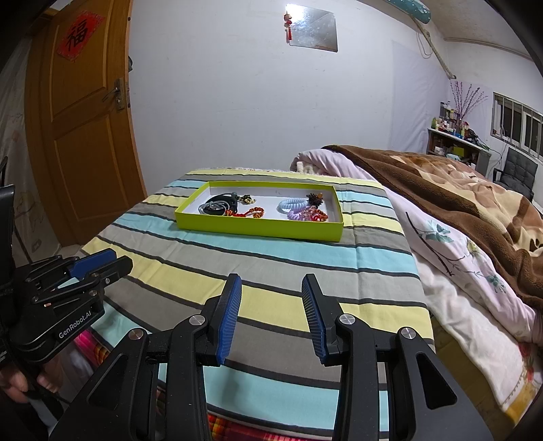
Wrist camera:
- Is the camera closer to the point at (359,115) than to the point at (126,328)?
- Nope
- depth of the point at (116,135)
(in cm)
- The depth is 81.6 centimeters.
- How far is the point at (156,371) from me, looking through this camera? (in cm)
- I'd say 6.1 centimeters.
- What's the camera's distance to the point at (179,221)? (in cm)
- The depth is 33.9 centimeters.
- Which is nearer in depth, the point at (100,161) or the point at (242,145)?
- The nearer one is the point at (100,161).
